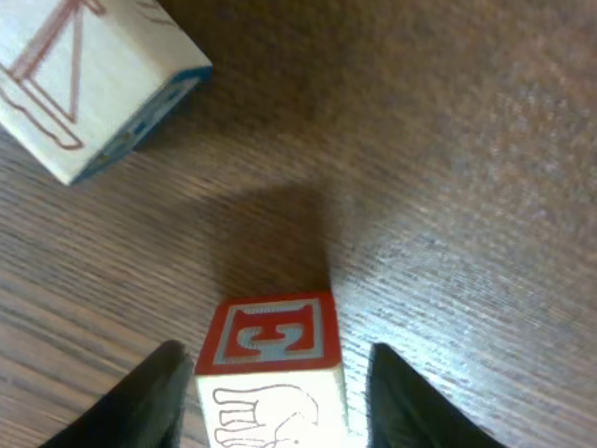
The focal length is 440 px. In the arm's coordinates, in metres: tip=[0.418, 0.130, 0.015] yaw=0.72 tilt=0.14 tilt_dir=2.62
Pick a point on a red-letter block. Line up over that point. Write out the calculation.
Red-letter block: pixel (270, 368)
Going straight down, the gripper lands at: (272, 364)
Offset right in the picture ≈ -0.001 m
Offset up in the picture ≈ 0.003 m
Picture right, in the arm's axes = (cos(yaw), sin(yaw)) = (cos(0.72), sin(0.72)) = (0.752, 0.659)
Picture up, in the arm's axes = (-sin(yaw), cos(yaw)) = (-0.659, 0.752)
Move = offset right × picture right + offset up × picture up = -0.001 × (0.752, 0.659) + 0.003 × (-0.659, 0.752) = (-0.003, 0.002) m
Target = tip + move = (0.418, 0.130) + (-0.003, 0.002) = (0.415, 0.132) m
Length of the move = √((-0.003)² + 0.002²) = 0.004 m
Lined up before the move (within 0.02 m)? 0.004 < 0.02, so yes
